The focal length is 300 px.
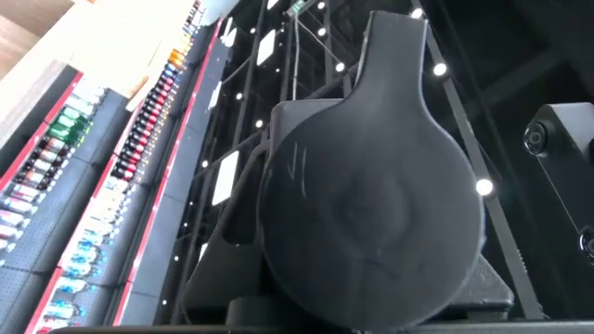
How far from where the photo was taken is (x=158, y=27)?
2.663ft

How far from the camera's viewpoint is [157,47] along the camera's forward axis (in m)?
0.81

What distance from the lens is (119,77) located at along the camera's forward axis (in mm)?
771

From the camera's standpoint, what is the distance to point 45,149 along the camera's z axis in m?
1.63

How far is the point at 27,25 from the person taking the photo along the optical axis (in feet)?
2.09

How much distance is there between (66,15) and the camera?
22.43 inches
